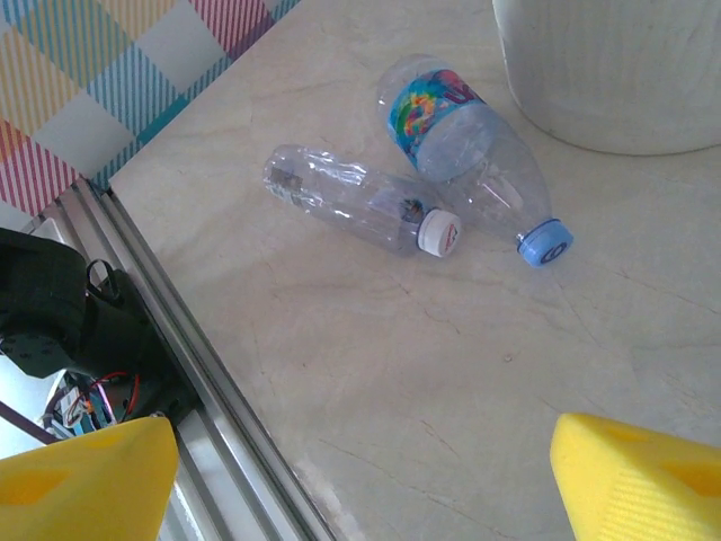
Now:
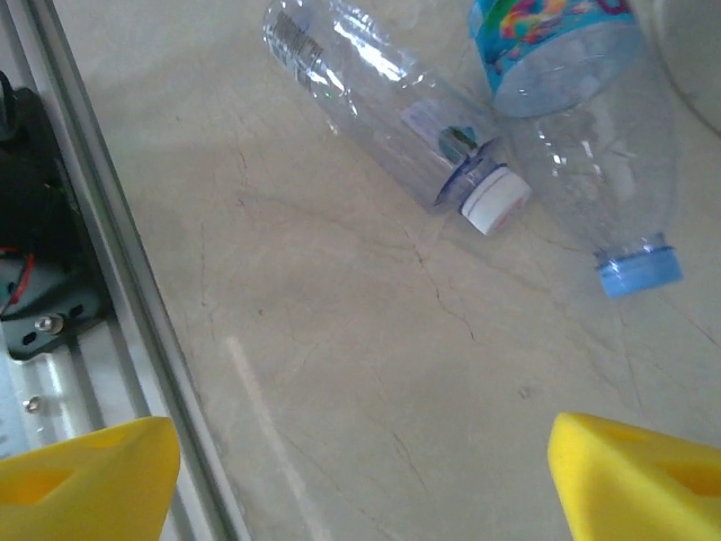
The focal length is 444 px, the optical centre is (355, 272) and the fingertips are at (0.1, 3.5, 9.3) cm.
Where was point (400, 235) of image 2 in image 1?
[388, 280]
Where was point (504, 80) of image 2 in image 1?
[418, 158]
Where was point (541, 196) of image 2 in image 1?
[474, 224]
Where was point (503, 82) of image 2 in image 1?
[417, 160]
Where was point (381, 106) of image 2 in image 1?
[353, 203]
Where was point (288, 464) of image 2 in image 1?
[350, 470]
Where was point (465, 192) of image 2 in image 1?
[416, 233]
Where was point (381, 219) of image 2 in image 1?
[373, 274]
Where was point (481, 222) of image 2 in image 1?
[432, 247]
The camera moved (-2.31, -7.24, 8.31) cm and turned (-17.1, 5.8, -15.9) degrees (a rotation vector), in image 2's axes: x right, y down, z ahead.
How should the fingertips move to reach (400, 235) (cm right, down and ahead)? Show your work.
Same point in image 1: (388, 280)
Lens distortion: small
Corrected for the turn = (388, 280) rotated by (17.1, -5.8, 15.9) degrees = (359, 149)
Disparity in y = 149 - 235 = -86 px
Pixels from centre = 149 - 272 = -123 px
Depth = (focal length * move down - pixels from centre * move ahead) / disparity = (444 * (-7.24) - (-123) * 8.31) / (-86) = (-3214.56 - (-1022.13)) / (-86) = -2192.43 / (-86) = 25.5 cm
Right of the camera = (x - centre x) * depth / focal length = (400 - 355) * 25.5 / 444 = 2.6 cm
Down from the camera = (y - centre y) * depth / focal length = (235 - 272) * 25.5 / 444 = -2.1 cm
From the fingertips = (right, down, depth) - fingertips = (2.6, -2.1, 25.5) - (0.1, 3.5, 9.3) = (2.5, -5.6, 16.2) cm
Between the fingers? no
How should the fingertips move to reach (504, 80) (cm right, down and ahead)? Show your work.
Same point in image 1: (418, 158)
Lens distortion: small
Corrected for the turn = (418, 158) rotated by (17.1, -5.8, 15.9) degrees = (430, 24)
Disparity in x = 430 - 504 = -74 px
Pixels from centre = 430 - 355 = 75 px
Depth = (focal length * move right - pixels from centre * move ahead) / disparity = (444 * (-2.31) - 75 * 8.31) / (-74) = (-1025.64 - 623.25) / (-74) = -1648.89 / (-74) = 22.3 cm
Right of the camera = (x - centre x) * depth / focal length = (504 - 355) * 22.3 / 444 = 7.5 cm
Down from the camera = (y - centre y) * depth / focal length = (80 - 272) * 22.3 / 444 = -9.6 cm
From the fingertips = (right, down, depth) - fingertips = (7.5, -9.6, 22.3) - (0.1, 3.5, 9.3) = (7.4, -13.1, 13.0) cm
Between the fingers? no
